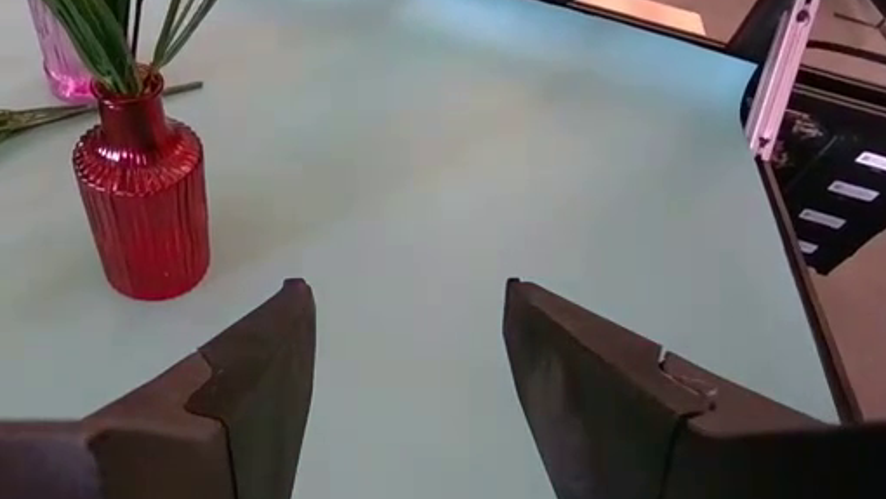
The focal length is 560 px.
Prompt: If the camera were level and pointing due north, would the pink vase at pixel (66, 72) be toward the west or east?
Response: West.

Prompt: Would a gripper entering from the left border of the photo reach the red vase at pixel (139, 153) sooner than one entering from the right border?
Response: Yes.

Prompt: Measured horizontally, which side edge of the photo is a longer distance from the red vase at pixel (139, 153): left or right?
Response: Right.

